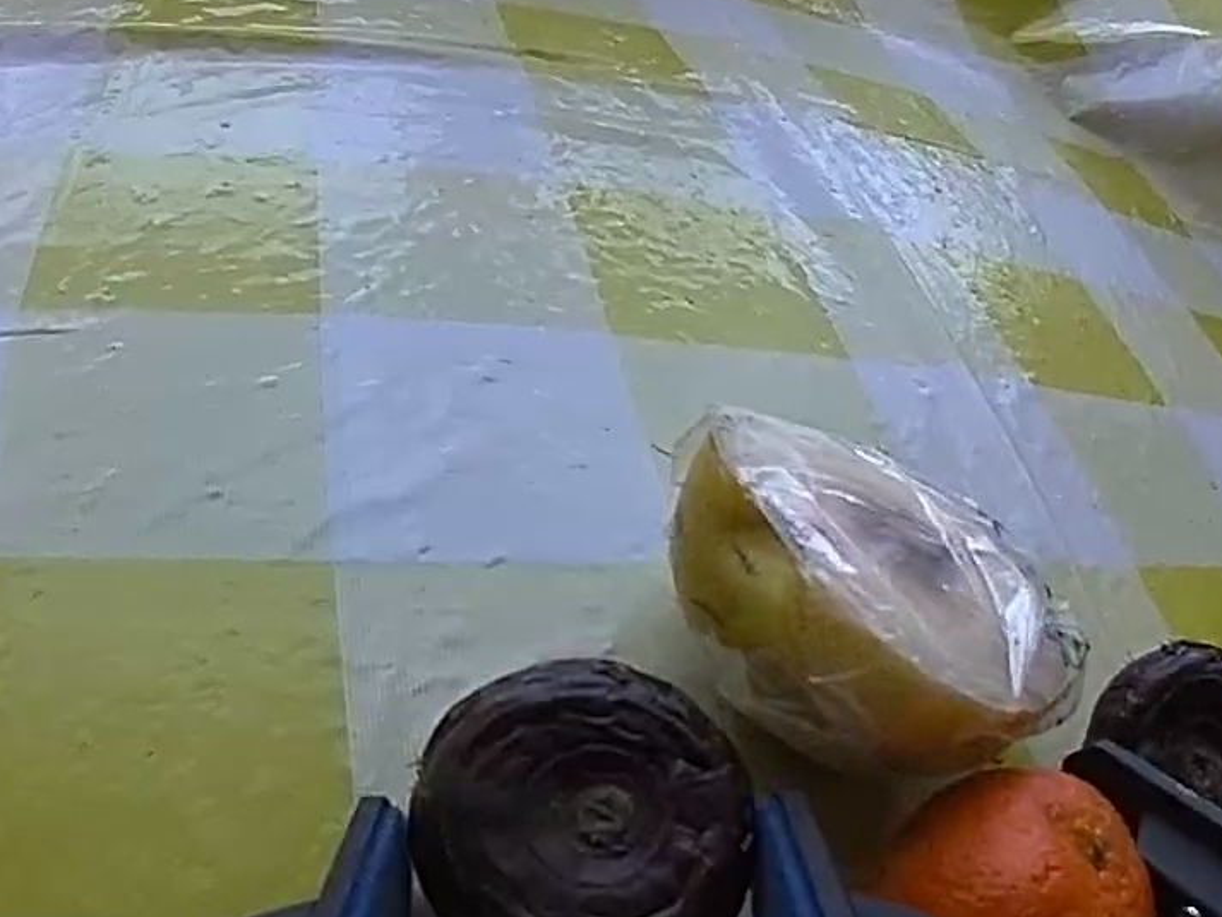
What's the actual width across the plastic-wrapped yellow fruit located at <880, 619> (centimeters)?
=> Around 5.9 centimeters, I'd say.
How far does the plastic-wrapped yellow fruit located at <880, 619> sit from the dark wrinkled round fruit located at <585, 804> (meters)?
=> About 0.042 meters.
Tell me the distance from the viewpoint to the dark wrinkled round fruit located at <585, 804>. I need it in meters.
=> Around 0.116 meters.
